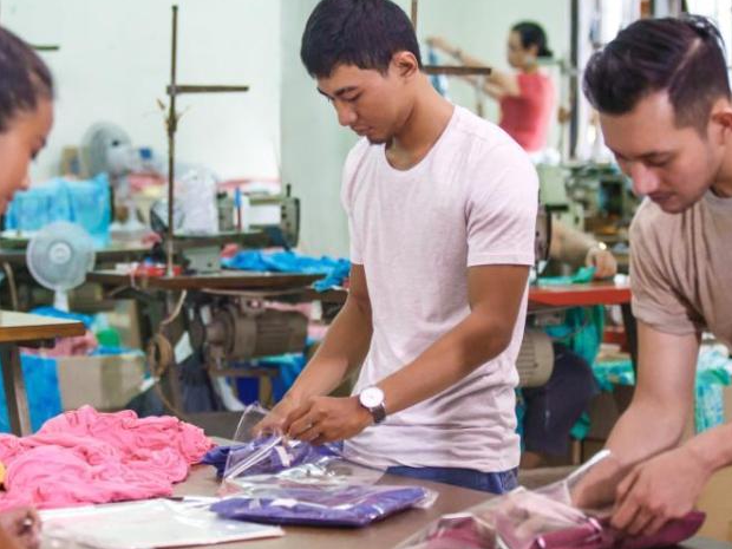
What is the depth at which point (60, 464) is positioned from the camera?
254 centimetres

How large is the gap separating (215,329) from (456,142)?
124 inches

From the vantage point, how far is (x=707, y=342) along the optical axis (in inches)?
222

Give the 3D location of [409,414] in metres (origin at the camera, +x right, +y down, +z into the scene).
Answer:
(0.07, 0.23, 2.70)

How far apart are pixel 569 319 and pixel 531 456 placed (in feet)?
1.61

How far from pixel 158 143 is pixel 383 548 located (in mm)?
8201

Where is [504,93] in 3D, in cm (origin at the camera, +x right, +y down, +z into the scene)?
(83, -108, 986)

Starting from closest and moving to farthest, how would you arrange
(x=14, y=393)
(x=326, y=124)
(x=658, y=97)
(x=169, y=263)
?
(x=658, y=97) < (x=14, y=393) < (x=169, y=263) < (x=326, y=124)

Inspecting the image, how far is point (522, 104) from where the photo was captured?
9.49m

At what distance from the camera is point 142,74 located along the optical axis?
10163mm

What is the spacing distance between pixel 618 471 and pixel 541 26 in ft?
28.0

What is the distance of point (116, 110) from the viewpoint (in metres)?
10.0

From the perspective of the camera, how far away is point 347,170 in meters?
2.87

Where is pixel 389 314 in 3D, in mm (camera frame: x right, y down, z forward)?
(38, 67, 2737)

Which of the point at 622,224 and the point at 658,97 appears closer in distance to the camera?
the point at 658,97

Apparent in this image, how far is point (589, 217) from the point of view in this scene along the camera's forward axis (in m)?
7.76

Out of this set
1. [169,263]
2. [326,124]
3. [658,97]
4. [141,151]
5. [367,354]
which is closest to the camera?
[658,97]

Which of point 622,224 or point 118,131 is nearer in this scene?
point 622,224

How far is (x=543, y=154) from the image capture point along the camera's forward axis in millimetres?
10194

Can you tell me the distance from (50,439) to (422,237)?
2.28 feet

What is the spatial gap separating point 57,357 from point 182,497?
13.8ft

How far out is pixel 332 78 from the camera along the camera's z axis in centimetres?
264

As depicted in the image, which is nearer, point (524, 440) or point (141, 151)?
point (524, 440)
